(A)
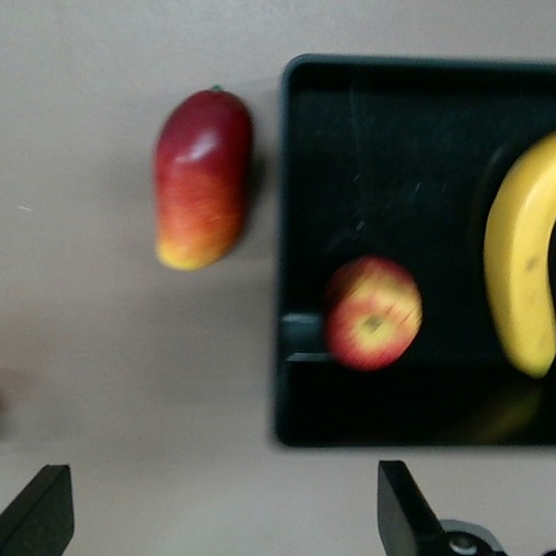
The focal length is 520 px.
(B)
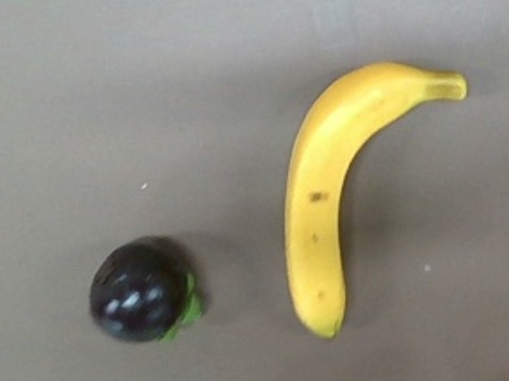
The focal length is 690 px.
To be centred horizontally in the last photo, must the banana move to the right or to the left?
left

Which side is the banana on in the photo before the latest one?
right

